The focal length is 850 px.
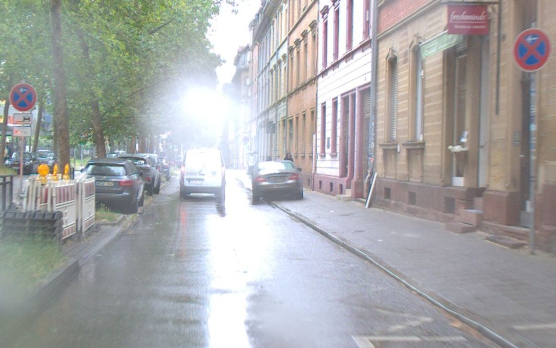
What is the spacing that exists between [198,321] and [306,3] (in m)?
34.9

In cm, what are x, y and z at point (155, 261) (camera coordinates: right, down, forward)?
(-188, 127, 1294)

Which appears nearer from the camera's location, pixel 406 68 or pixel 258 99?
pixel 406 68

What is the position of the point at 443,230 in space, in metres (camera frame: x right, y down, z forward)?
(2.99, 0.98, 15.78)

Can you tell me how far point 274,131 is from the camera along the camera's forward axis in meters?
57.9

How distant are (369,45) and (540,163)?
1341cm

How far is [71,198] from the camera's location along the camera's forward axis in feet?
51.5

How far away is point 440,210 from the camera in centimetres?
1818

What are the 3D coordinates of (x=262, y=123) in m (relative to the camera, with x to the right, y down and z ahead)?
(-1.21, -3.74, 66.79)

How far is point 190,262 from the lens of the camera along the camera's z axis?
41.6 feet

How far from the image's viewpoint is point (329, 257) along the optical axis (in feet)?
43.9

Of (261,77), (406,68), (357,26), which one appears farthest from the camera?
(261,77)

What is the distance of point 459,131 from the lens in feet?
59.2

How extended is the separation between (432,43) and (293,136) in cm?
2847

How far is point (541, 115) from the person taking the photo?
42.8 ft

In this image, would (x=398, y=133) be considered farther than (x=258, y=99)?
No

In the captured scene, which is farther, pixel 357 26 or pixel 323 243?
pixel 357 26

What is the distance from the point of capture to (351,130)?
28.9 metres

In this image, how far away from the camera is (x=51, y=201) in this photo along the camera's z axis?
47.0 feet

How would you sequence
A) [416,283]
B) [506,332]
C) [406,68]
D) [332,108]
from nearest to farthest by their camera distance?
[506,332]
[416,283]
[406,68]
[332,108]

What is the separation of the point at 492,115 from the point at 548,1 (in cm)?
292

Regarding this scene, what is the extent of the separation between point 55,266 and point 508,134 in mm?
6733

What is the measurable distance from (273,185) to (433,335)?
2262cm
